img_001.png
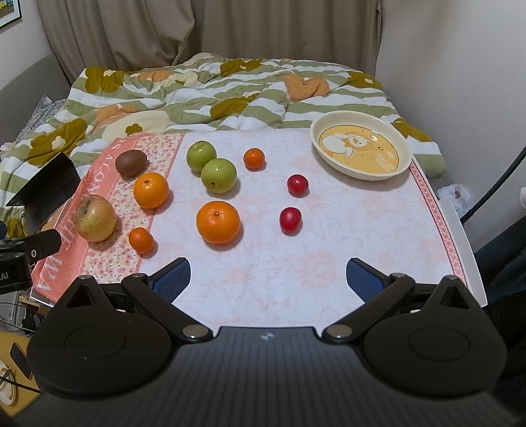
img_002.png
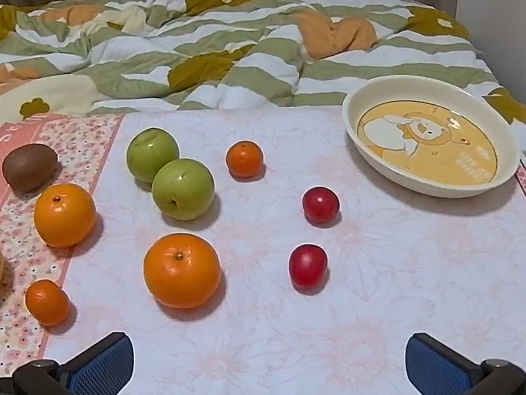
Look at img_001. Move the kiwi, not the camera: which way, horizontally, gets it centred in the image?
right
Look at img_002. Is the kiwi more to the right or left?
left
